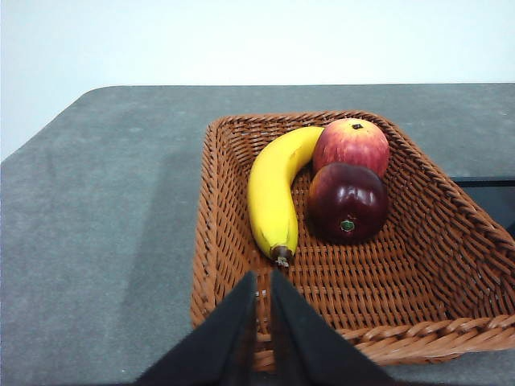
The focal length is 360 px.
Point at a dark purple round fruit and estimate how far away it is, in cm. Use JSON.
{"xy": [348, 199], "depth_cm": 27.5}
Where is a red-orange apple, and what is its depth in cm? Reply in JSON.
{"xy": [352, 141], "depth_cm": 32.3}
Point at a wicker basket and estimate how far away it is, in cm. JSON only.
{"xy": [419, 293], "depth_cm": 26.0}
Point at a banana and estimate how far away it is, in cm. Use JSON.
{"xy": [283, 157], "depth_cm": 34.4}
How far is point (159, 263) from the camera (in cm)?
30.0
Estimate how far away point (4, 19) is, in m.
0.62
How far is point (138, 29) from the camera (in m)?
0.65
